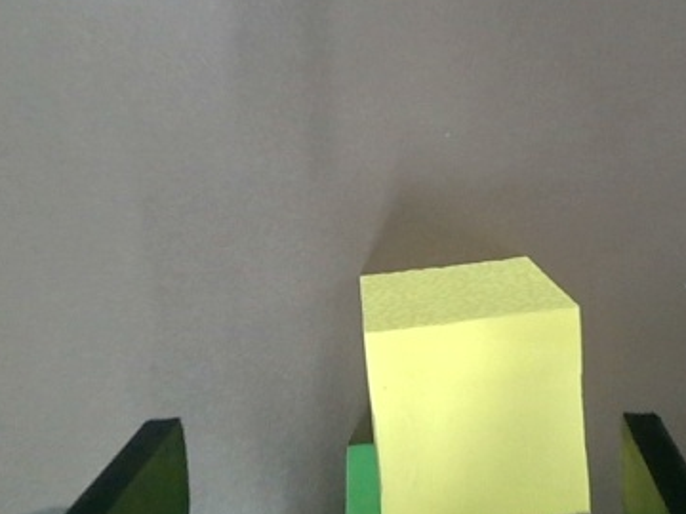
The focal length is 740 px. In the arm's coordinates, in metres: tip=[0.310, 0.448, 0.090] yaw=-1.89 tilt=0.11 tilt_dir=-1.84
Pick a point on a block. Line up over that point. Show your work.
Block: pixel (475, 353)
Spot straight below the gripper: (399, 391)
Offset right in the picture ≈ 0.019 m
Offset up in the picture ≈ 0.008 m
Picture right, in the arm's axes = (cos(yaw), sin(yaw)) = (cos(-1.89), sin(-1.89)) = (-0.314, -0.949)
Picture up, in the arm's axes = (-sin(yaw), cos(yaw)) = (0.949, -0.314)
Move = offset right × picture right + offset up × picture up = 0.019 × (-0.314, -0.949) + 0.008 × (0.949, -0.314) = (0.002, -0.021) m
Goal = tip + move = (0.310, 0.448) + (0.002, -0.021) = (0.312, 0.427) m
Length of the move = √(0.002² + (-0.021)²) = 0.021 m
Lined up already (within 0.02 m)? 0.021 ≥ 0.02, so no
